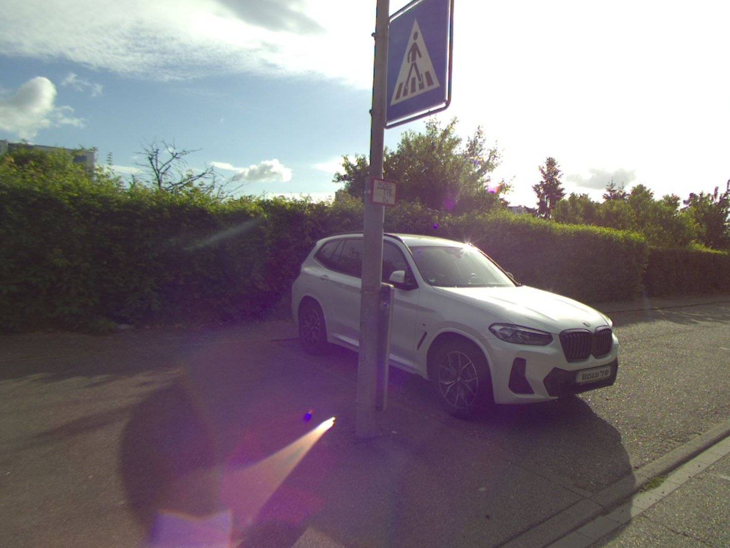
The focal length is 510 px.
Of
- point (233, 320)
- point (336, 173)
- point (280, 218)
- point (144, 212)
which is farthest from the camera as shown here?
point (336, 173)

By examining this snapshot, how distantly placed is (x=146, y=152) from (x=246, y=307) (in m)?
13.6

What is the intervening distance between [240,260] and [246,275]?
0.99 feet

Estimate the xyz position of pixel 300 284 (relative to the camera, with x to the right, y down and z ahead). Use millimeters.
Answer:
(-926, 142, 7442)

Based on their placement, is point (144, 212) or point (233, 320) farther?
point (233, 320)

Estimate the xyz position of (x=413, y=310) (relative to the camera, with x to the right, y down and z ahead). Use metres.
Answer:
(0.51, 0.37, 5.33)

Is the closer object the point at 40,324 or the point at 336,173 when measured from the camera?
the point at 40,324

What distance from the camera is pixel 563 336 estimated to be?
4.38m

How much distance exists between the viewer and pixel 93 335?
739cm

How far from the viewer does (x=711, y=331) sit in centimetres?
1126

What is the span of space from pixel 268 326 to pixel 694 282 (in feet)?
71.4

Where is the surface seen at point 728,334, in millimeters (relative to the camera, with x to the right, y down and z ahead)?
(7928, 1274, 10685)

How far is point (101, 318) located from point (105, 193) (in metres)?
1.81

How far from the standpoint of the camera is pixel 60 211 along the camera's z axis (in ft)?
24.5

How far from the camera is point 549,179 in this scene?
205 feet

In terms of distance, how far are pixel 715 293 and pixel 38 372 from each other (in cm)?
2771

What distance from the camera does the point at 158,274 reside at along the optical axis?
837 cm

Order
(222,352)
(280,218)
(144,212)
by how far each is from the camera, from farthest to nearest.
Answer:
(280,218), (144,212), (222,352)

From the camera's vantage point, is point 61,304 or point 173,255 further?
point 173,255

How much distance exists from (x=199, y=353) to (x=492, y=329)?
3827 mm

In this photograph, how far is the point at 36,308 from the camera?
7.27 metres

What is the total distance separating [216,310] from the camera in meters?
8.91

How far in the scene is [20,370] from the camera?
5.50 m
